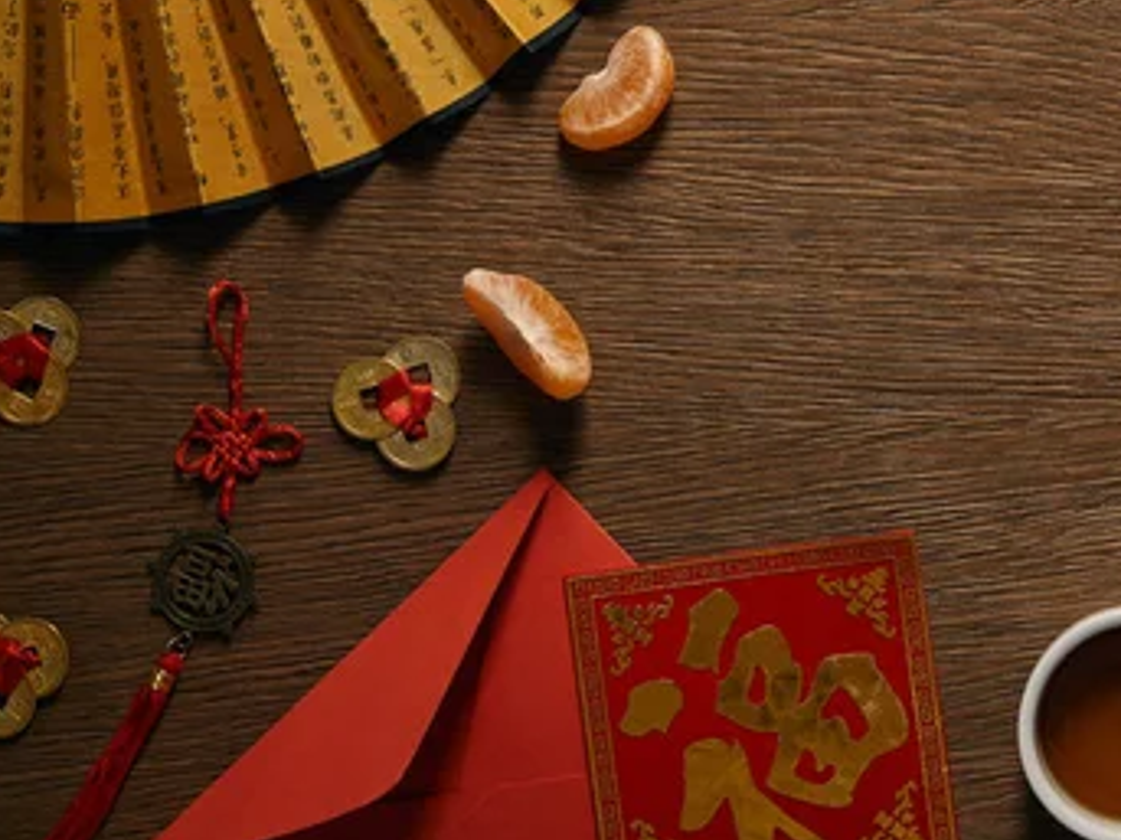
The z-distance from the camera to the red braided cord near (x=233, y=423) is 77.6 cm.
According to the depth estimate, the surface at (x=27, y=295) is 77.6 cm from the camera.
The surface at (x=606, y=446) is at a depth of 77.8 cm.
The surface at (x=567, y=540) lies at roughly 77.0 cm from the camera.
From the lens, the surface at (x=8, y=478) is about 77.8 cm away.
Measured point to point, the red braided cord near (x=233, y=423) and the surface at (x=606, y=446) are 10.2 cm apart.
